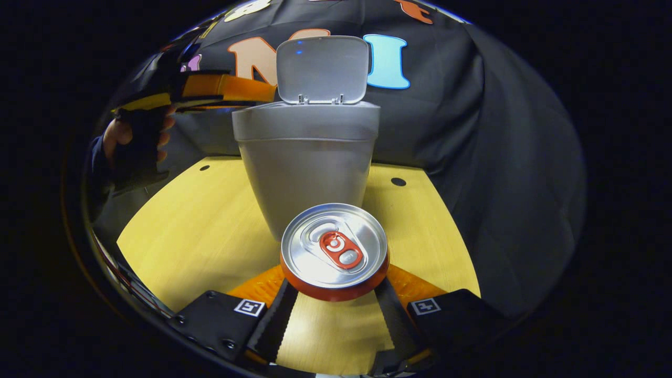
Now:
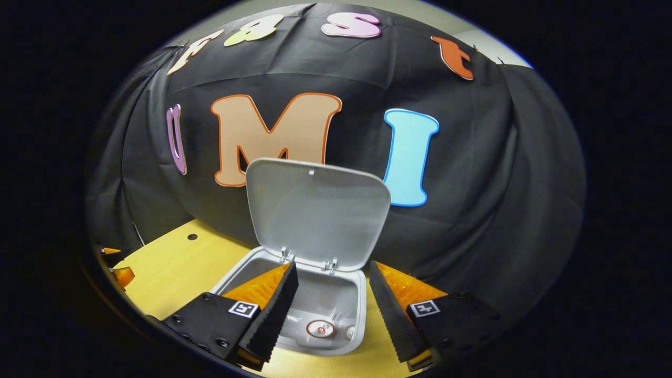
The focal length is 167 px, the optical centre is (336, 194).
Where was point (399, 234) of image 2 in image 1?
[395, 109]
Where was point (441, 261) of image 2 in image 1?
[442, 148]
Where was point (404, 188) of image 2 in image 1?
[389, 76]
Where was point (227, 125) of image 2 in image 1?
[242, 57]
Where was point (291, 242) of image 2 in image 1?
[308, 90]
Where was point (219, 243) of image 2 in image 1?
[233, 164]
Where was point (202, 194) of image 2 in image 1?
[218, 118]
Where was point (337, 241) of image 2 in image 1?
[342, 80]
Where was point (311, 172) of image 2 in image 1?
[319, 43]
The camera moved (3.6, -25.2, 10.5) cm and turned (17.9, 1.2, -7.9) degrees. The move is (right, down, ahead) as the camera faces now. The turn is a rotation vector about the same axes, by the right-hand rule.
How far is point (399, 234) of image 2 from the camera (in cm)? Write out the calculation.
Match in image 1: (395, 109)
Lens distortion: too large to triangulate
Depth ≈ 45.8 cm
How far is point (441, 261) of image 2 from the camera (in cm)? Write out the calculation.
Match in image 1: (442, 148)
Lens distortion: too large to triangulate
Depth ≈ 48.1 cm
